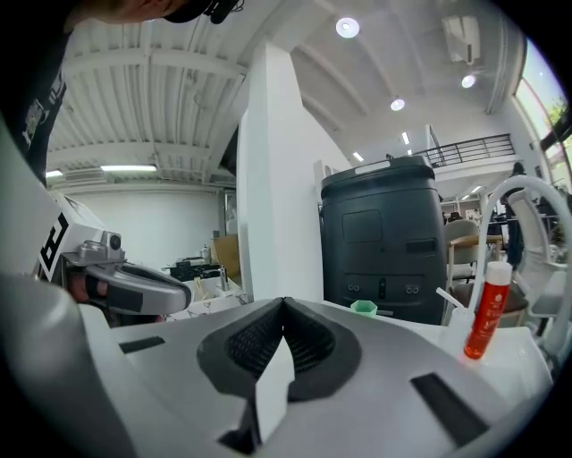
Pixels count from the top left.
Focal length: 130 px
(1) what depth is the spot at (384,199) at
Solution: Approximately 44.1cm.
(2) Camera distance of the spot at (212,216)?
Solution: Approximately 342.0cm.
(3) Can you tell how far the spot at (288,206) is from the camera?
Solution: Approximately 46.7cm.
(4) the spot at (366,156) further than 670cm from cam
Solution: Nope.
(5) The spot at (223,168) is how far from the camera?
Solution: Approximately 258.9cm.
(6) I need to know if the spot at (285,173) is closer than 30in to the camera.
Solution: Yep.
